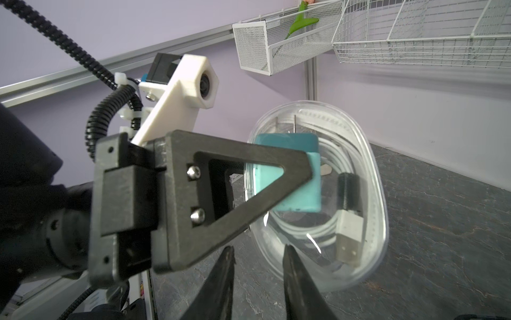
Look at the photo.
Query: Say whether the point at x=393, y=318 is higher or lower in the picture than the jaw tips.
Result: lower
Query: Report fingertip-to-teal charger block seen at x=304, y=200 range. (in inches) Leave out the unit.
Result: 1.6
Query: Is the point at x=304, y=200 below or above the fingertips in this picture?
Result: above
